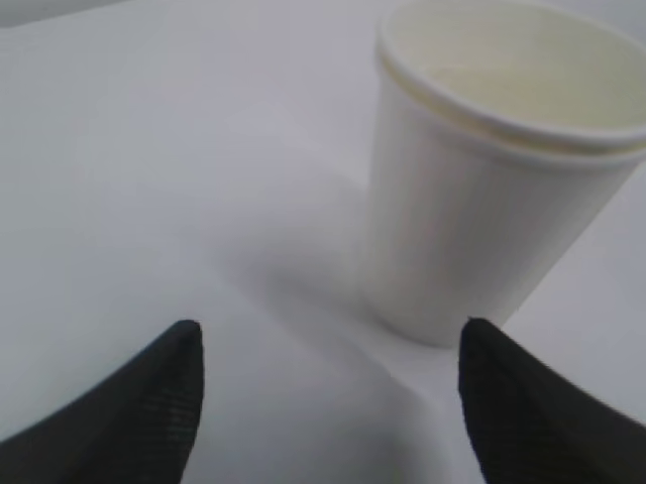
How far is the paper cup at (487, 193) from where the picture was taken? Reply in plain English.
Maybe 10.4 centimetres.
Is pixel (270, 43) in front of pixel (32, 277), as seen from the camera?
No.
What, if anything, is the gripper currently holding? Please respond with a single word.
Nothing
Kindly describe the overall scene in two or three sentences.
A plain white cup with a rolled rim stands on a smooth, light grey surface toward the right side of the view. Two black gripper fingers extend into the frame from the bottom, and soft shadows fall across the surface. The surroundings are otherwise bare, and the image is slightly blurred.
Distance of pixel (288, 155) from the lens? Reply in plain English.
About 22.9 centimetres from the camera.
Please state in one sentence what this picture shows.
The picture shows a white cup standing upright on a pale surface, with two dark gripper fingers visible at the bottom edge.
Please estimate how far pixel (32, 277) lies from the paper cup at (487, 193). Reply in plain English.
~14.0 centimetres
